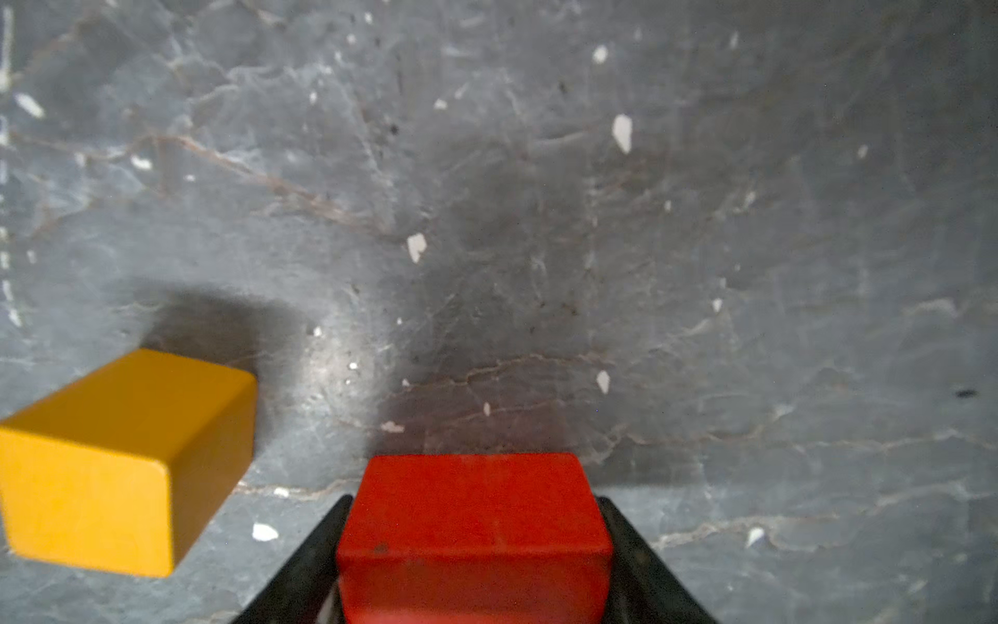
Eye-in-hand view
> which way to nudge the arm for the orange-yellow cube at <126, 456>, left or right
left
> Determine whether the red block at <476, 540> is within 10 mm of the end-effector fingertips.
no
